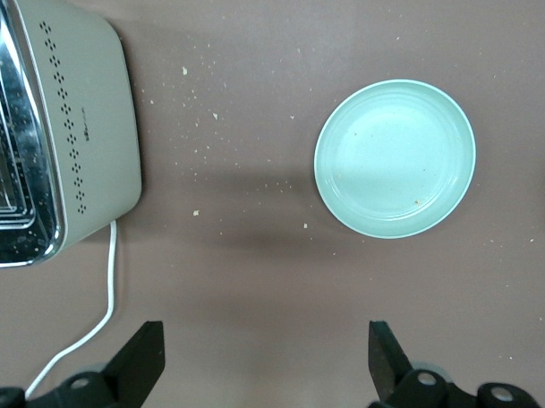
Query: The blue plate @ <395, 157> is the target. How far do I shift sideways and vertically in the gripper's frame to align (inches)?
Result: 5.8 in to the right; 3.5 in up
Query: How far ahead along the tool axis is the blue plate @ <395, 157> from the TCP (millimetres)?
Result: 293 mm
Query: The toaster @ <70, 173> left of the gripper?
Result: Yep
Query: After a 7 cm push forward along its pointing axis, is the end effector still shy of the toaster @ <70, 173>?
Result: Yep
